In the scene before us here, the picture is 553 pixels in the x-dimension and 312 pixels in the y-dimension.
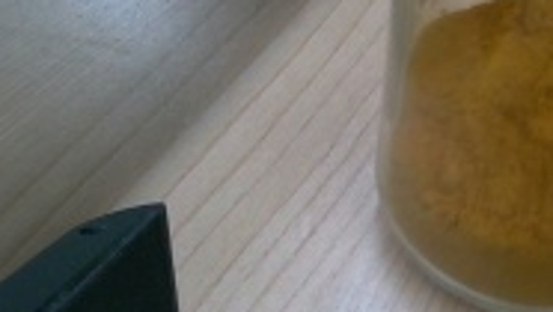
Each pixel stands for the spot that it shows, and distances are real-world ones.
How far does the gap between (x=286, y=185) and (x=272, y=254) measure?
0.016 meters

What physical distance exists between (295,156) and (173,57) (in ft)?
0.146

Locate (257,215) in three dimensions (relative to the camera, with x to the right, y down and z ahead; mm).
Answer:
(-3, 12, 135)

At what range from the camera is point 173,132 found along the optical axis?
152mm

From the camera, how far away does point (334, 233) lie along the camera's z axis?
12.9 centimetres

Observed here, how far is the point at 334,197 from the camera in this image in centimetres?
13.5

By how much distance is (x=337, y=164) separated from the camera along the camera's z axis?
140mm

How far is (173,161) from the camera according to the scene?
147 mm

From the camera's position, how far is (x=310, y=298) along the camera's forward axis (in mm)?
122

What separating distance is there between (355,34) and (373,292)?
7.1 centimetres

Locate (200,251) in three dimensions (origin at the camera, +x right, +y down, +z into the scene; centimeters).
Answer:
(-1.4, 1.9, 13.2)

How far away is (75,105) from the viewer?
0.162m

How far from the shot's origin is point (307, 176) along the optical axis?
0.139m

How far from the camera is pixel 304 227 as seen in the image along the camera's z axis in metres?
0.131

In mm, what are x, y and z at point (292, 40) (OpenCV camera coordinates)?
(5, -29, 166)
